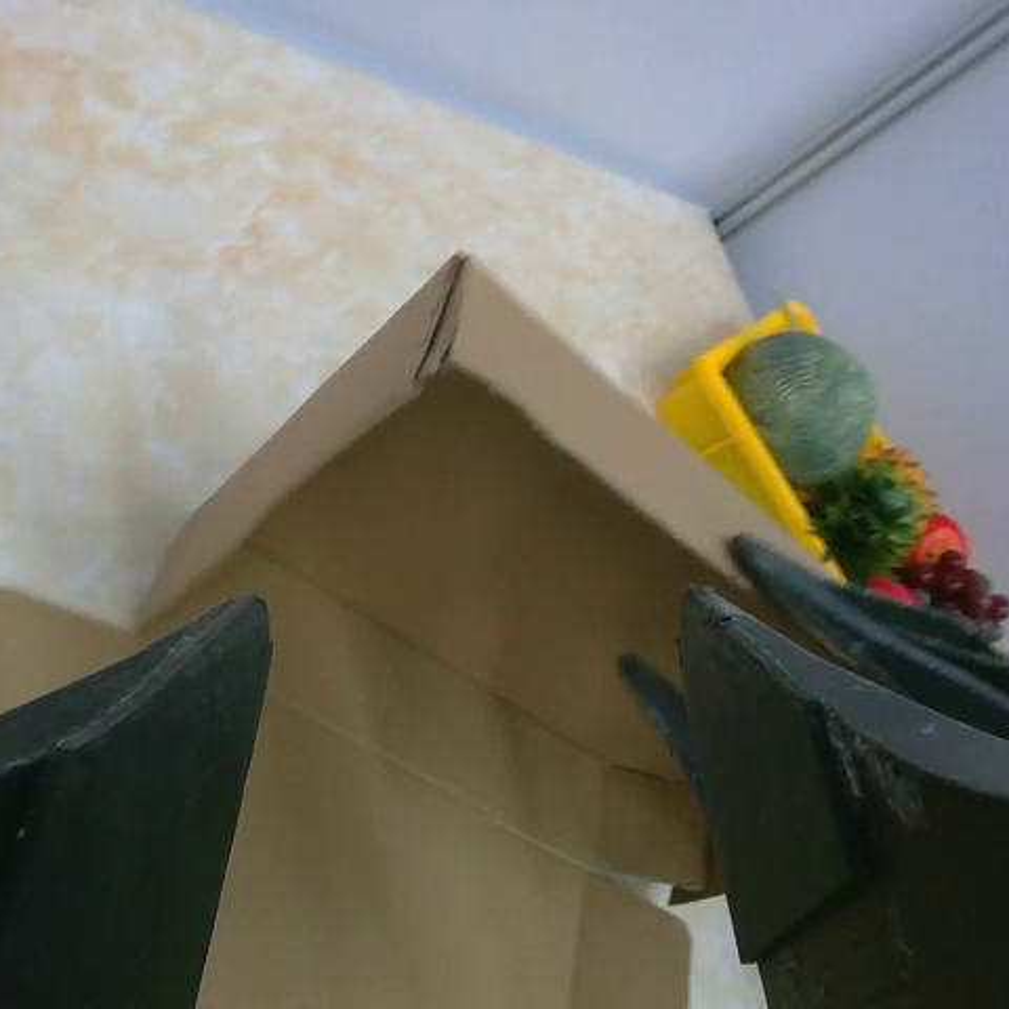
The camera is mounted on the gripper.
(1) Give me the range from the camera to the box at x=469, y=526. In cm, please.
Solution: Around 31.8cm.
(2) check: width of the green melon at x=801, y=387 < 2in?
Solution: No.
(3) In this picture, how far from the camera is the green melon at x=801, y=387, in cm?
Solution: Around 58.7cm.
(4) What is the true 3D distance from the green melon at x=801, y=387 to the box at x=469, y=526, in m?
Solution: Around 0.372m.
